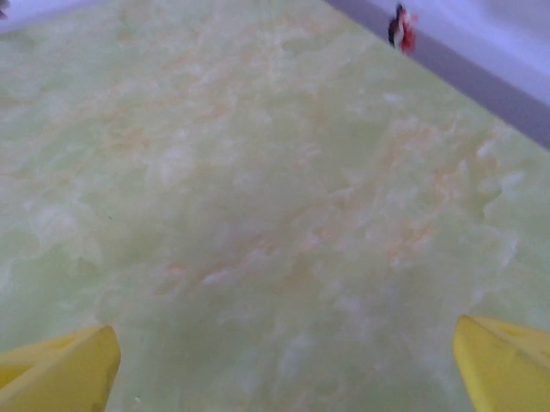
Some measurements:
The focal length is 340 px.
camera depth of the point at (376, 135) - 22 cm
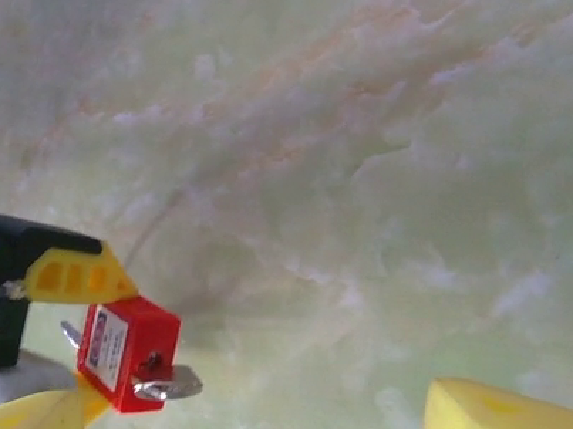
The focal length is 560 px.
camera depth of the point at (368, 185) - 24 cm
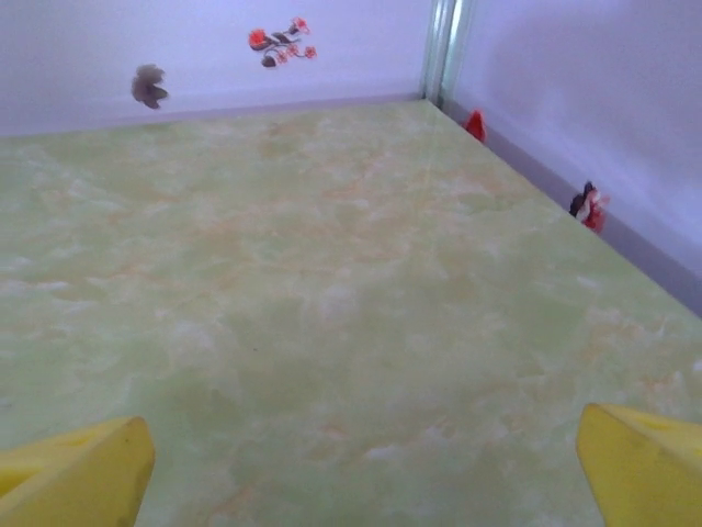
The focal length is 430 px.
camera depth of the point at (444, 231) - 30 cm
